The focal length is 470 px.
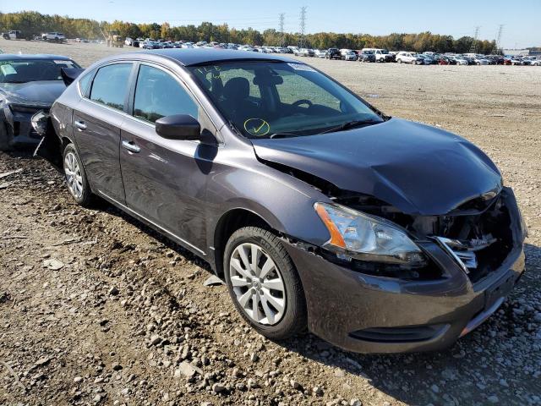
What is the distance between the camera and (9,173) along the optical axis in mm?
6629

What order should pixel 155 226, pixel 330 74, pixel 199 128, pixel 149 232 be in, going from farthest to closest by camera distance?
pixel 330 74, pixel 149 232, pixel 155 226, pixel 199 128

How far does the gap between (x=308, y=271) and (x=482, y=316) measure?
1007 mm

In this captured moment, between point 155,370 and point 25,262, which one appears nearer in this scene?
point 155,370

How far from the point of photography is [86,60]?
116 ft

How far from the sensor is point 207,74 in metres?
3.63

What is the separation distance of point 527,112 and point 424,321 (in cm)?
1355

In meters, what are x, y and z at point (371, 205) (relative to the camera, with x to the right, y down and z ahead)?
(0.56, 0.02, 2.60)

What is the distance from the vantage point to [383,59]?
6184cm

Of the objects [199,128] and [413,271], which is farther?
[199,128]

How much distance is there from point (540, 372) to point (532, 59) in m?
79.6

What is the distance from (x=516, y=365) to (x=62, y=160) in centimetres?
533

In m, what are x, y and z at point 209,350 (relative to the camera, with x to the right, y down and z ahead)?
(-0.39, 0.94, 2.97)

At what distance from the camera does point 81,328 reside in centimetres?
319

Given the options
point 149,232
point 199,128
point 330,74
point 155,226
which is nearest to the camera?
point 199,128

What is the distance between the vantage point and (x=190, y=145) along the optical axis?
3.37m

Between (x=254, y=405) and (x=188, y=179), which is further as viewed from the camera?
(x=188, y=179)

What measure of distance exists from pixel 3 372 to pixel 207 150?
1841 mm

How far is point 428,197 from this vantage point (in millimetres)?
2627

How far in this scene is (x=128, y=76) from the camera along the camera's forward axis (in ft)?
13.7

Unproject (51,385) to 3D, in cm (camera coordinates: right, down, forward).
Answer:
(-125, 104, 267)

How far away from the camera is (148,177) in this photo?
3760 millimetres

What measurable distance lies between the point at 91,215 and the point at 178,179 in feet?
7.15
